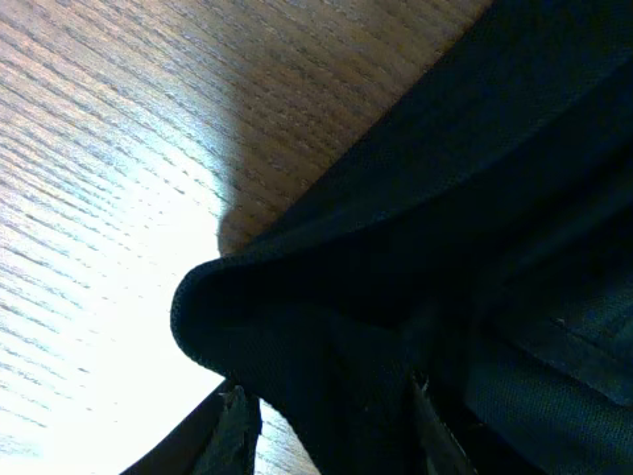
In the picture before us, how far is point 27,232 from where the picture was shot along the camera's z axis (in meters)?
0.111

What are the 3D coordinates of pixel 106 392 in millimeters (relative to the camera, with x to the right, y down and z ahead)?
(-62, 46, 128)

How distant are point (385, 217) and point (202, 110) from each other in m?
0.051

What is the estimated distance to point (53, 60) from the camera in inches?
3.80

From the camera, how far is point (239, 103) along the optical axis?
100 mm

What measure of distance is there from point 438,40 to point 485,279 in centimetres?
6.2

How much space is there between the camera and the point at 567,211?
0.108 metres

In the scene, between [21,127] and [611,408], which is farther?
[611,408]

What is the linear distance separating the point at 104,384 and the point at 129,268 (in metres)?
0.040

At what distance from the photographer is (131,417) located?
13.2cm

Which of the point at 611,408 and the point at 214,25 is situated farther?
the point at 611,408

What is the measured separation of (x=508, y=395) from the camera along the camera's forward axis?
0.123 m

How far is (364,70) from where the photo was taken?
0.098m

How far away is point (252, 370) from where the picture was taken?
0.320 feet

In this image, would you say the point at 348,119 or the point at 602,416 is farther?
the point at 602,416

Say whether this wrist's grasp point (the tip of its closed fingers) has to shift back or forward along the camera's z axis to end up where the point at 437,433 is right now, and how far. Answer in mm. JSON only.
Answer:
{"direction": "back", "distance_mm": 26}

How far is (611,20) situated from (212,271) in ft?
0.360

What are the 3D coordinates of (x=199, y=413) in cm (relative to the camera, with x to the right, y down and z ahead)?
(-1.9, 2.9, 7.1)

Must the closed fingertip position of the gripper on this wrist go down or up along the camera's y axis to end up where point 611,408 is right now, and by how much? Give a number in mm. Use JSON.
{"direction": "down", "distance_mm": 18}

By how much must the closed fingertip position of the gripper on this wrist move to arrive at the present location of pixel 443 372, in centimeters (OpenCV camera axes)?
(3.4, 0.5, 2.7)

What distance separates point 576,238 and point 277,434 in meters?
0.105

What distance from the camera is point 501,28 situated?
95mm

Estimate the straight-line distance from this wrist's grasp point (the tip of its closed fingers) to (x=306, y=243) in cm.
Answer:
3.6

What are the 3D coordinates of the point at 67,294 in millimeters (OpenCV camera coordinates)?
(-67, 15, 117)
